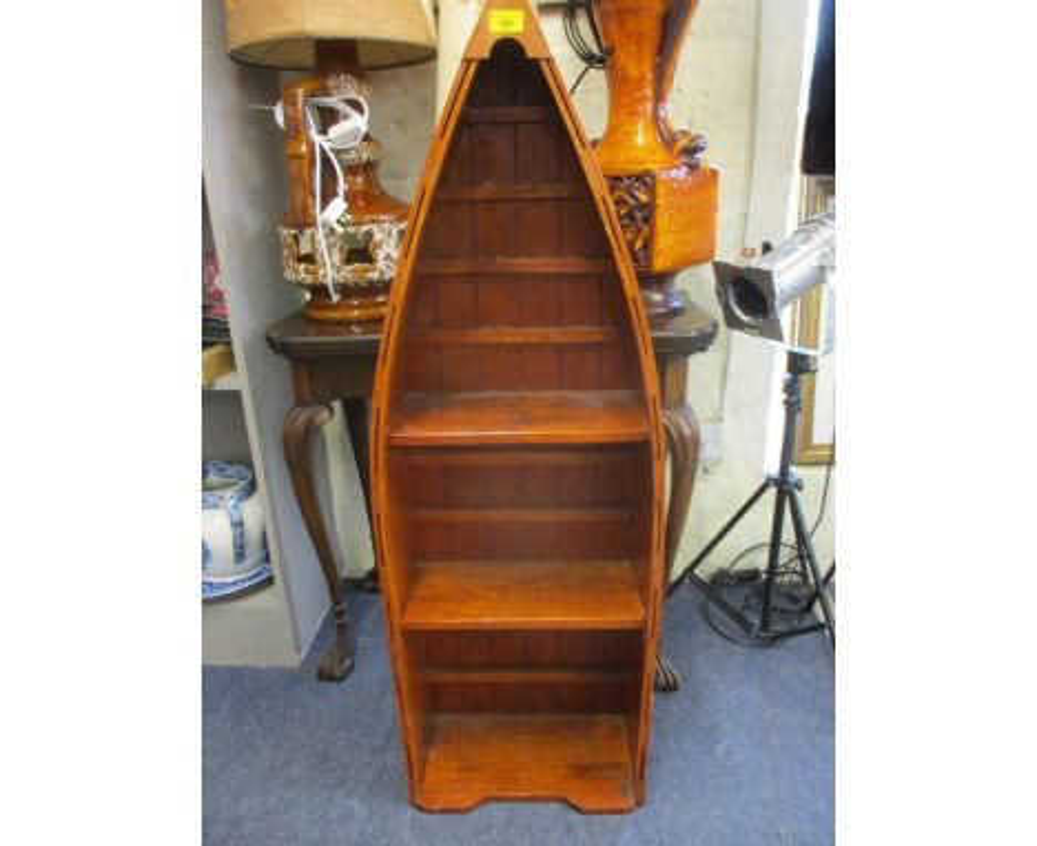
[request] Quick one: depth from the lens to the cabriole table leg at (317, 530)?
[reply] About 177 cm from the camera.
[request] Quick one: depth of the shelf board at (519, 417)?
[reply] About 141 cm from the camera.
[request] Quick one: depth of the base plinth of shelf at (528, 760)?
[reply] About 162 cm from the camera.
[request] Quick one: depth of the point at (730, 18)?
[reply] About 177 cm from the camera.
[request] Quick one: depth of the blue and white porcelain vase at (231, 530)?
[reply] About 181 cm from the camera.
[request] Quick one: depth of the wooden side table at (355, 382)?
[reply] About 166 cm from the camera.
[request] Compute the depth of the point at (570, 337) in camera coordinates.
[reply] That's 145 cm.
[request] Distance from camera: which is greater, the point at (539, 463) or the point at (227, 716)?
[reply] The point at (227, 716) is the more distant one.
